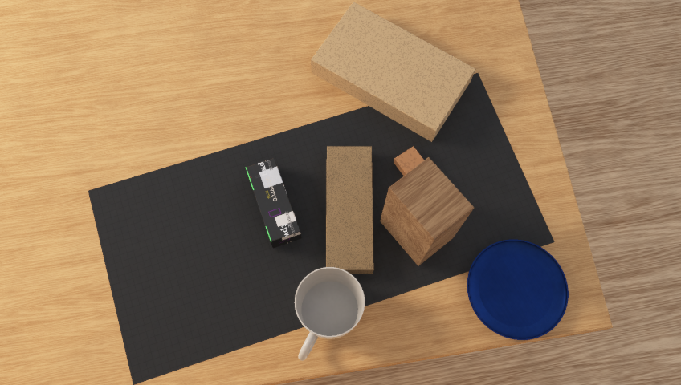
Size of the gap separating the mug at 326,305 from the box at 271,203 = 7 cm
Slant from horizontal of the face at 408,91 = 0 degrees
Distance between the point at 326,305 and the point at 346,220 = 12 cm
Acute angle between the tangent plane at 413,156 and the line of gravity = 90 degrees
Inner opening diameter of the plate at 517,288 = 14 cm
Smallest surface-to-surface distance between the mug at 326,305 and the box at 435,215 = 9 cm
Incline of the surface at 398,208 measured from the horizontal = 90 degrees
